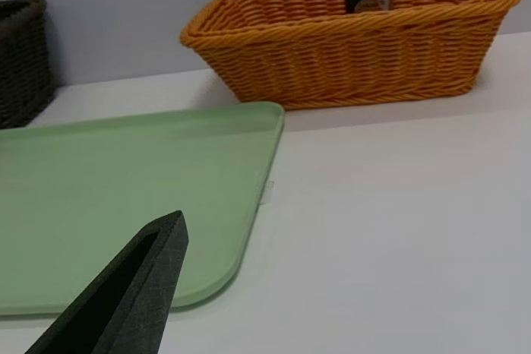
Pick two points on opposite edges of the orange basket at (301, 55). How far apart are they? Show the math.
Real size ≈ 25.4 cm
Opposite edges: (194, 49), (498, 27)
Size in pixels = sqrt((498 - 194)^2 + (49 - 27)^2) = 305 px
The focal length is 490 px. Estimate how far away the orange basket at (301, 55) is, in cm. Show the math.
Distance = focal length * real size / size in pixels = 490 * 25.4 / 305 = 40.8 cm
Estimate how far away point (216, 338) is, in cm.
26.3
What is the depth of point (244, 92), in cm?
47.1
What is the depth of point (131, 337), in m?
0.085
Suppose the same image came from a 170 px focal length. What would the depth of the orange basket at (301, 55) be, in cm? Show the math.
Distance = focal length * real size / size in pixels = 170 * 25.4 / 305 = 14.2 cm
